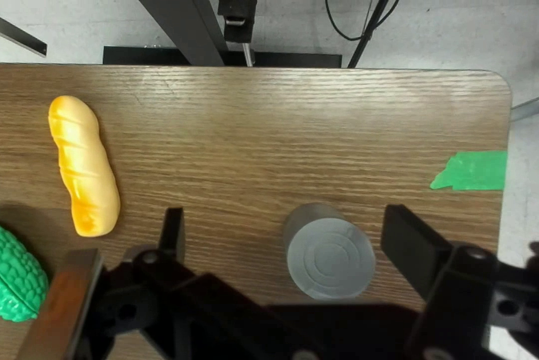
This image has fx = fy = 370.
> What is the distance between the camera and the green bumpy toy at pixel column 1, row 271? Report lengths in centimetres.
about 24.6 centimetres
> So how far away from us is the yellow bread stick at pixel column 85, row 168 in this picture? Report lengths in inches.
about 10.1 inches
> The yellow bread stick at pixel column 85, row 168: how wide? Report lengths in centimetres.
about 3.2 centimetres
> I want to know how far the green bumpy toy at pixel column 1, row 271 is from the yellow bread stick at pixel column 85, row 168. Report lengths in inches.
about 3.5 inches
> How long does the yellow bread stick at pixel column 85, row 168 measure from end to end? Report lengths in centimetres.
about 10.1 centimetres
